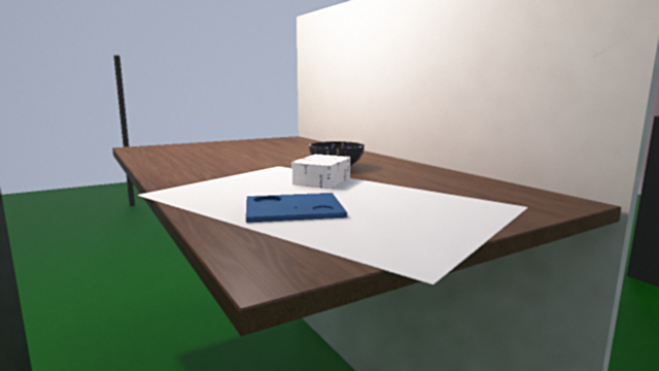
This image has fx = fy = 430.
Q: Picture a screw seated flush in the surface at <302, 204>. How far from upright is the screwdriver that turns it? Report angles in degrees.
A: 0 deg.
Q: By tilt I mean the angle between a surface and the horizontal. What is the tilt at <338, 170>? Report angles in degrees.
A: 90 deg.
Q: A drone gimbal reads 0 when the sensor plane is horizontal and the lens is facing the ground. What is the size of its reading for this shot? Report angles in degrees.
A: 77 deg.
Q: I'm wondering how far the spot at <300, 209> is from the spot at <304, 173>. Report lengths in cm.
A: 20.7 centimeters.
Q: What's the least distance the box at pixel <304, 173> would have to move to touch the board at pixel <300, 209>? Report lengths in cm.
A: 6.7 centimeters.
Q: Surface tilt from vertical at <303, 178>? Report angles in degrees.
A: 0 deg.
